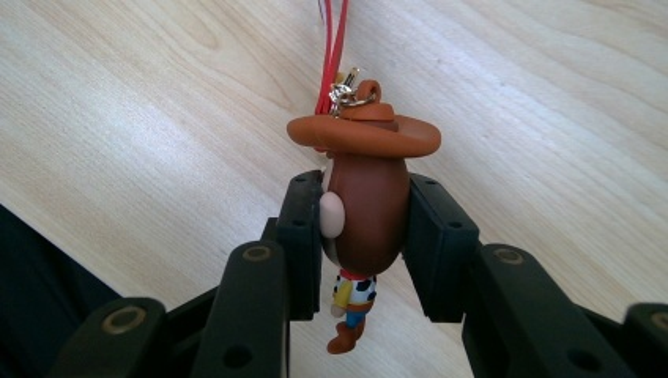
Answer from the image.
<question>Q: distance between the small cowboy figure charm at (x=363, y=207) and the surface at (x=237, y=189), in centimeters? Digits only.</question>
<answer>10.2</answer>
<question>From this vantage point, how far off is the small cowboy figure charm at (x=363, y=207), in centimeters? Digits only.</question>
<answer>9.0</answer>
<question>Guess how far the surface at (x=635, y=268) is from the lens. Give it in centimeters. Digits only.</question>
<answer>17.4</answer>
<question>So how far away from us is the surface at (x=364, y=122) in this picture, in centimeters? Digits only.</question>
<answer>8.9</answer>
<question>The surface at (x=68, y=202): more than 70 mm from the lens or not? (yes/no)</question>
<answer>Yes.</answer>
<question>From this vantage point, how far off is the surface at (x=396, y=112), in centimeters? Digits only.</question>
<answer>17.0</answer>
